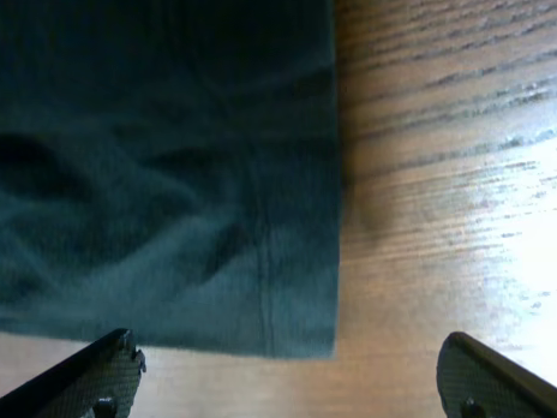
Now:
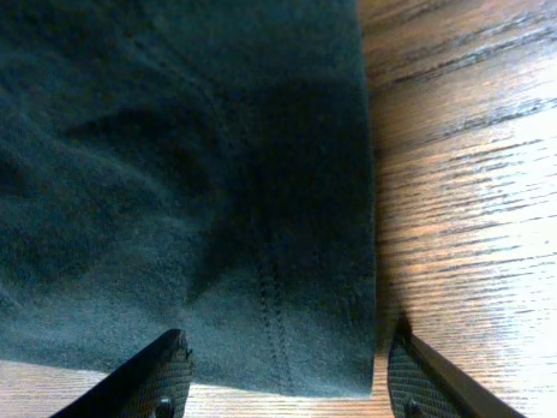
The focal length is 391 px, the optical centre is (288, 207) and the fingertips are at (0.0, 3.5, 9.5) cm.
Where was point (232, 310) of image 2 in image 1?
[234, 289]
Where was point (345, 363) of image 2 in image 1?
[315, 330]
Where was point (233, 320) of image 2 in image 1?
[233, 297]
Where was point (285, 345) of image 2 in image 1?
[272, 318]
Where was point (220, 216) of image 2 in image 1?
[233, 220]
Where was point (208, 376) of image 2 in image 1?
[205, 346]
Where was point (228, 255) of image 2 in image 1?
[237, 246]
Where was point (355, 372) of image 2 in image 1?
[322, 337]
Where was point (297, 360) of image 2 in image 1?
[280, 330]
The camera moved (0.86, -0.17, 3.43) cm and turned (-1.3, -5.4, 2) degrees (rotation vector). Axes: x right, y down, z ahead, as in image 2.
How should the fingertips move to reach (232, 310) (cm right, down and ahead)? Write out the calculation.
In image 1: (234, 289)
Lens distortion: small
Without the rotation = (234, 289) rotated by (1.3, 5.4, -2) degrees = (274, 280)
Parallax in x = 274 - 232 = 42 px
Pixels from centre = 274 - 288 = -14 px
Depth = (focal length * move right - pixels from centre * move ahead) / parallax = (391 * 0.86 - (-14) * 3.43) / 42 = (336.26 - (-48.02)) / 42 = 384.28 / 42 = 9.1 cm
Right of the camera = (x - centre x) * depth / focal length = (232 - 288) * 9.1 / 391 = -1.3 cm
Down from the camera = (y - centre y) * depth / focal length = (310 - 207) * 9.1 / 391 = 2.4 cm
From the fingertips = (right, down, depth) - fingertips = (-1.3, 2.4, 9.1) - (0.0, 3.5, 9.5) = (-1.3, -1.1, -0.4) cm
Is that point where the fingertips would close? maybe
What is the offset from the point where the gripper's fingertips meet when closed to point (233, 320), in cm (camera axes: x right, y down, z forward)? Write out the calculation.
In image 1: (233, 297)
Lens distortion: small
Without the rotation = (233, 297) rotated by (1.3, 5.4, -2) degrees = (273, 288)
Parallax in x = 273 - 233 = 40 px
Pixels from centre = 273 - 288 = -15 px
Depth = (focal length * move right - pixels from centre * move ahead) / parallax = (391 * 0.86 - (-15) * 3.43) / 40 = (336.26 - (-51.45)) / 40 = 387.71 / 40 = 9.7 cm
Right of the camera = (x - centre x) * depth / focal length = (233 - 288) * 9.7 / 391 = -1.4 cm
Down from the camera = (y - centre y) * depth / focal length = (320 - 207) * 9.7 / 391 = 2.8 cm
From the fingertips = (right, down, depth) - fingertips = (-1.4, 2.8, 9.7) - (0.0, 3.5, 9.5) = (-1.4, -0.7, 0.2) cm
Is that point where the fingertips would close? yes
